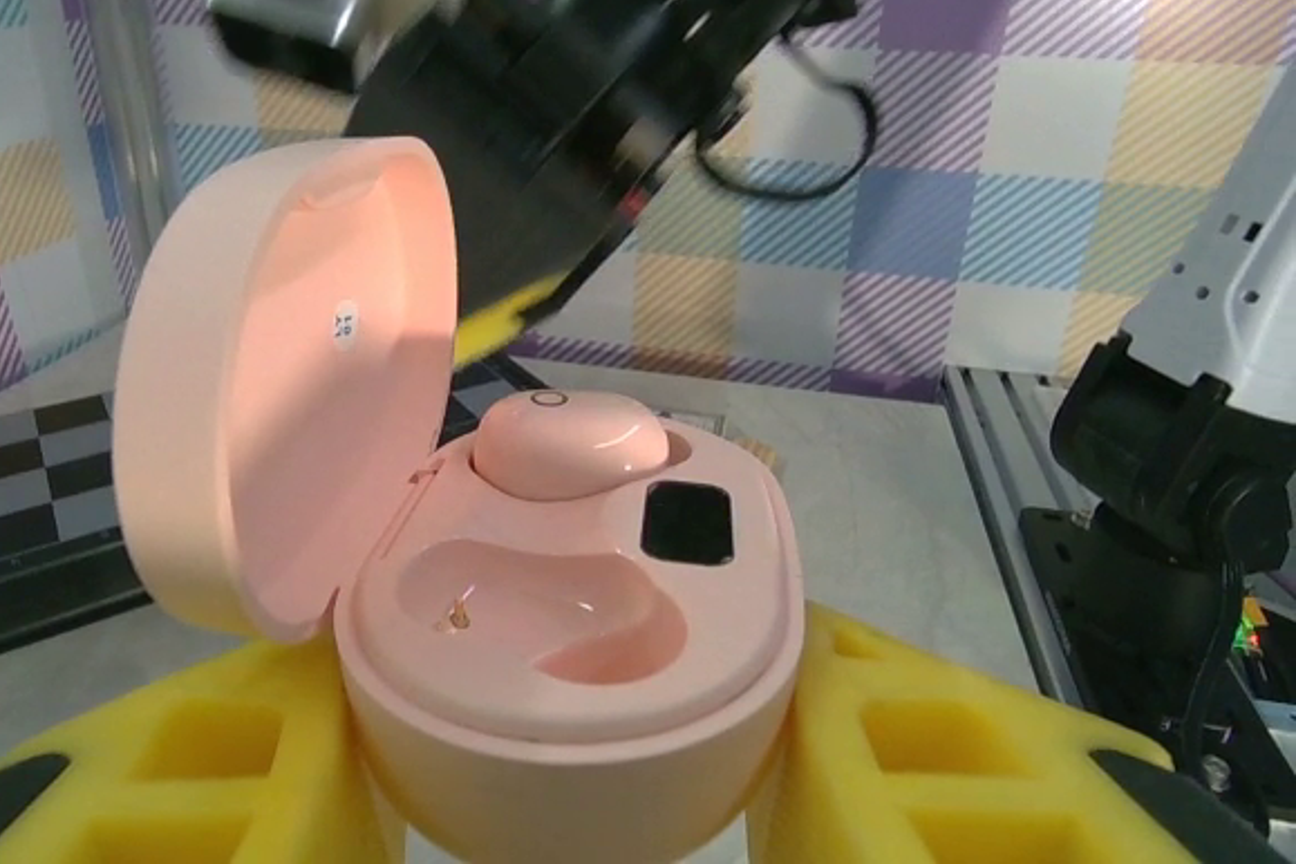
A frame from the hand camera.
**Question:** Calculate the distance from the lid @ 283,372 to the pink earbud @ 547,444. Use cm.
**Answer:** Roughly 2.7 centimetres in a straight line.

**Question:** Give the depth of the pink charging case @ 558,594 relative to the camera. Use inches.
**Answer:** Looks like 3.0 inches.

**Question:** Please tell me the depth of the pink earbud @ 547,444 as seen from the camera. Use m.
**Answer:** Its depth is about 0.089 metres.

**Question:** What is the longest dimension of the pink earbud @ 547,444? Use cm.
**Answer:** It measures roughly 2.0 centimetres.

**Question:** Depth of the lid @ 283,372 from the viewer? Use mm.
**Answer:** It's 76 millimetres away.

